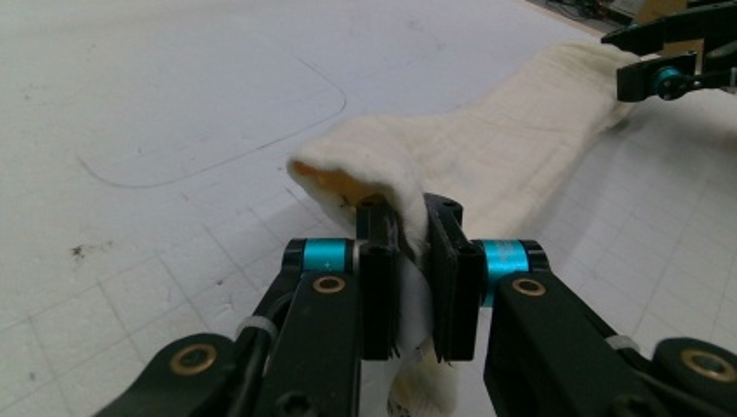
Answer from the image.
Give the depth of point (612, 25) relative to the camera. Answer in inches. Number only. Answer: 110.4
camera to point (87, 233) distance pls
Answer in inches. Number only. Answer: 5.6
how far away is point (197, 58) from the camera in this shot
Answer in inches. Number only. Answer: 9.6
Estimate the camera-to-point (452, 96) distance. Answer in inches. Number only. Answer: 10.3
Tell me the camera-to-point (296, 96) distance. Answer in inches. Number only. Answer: 9.1
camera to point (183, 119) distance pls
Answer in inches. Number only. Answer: 7.8
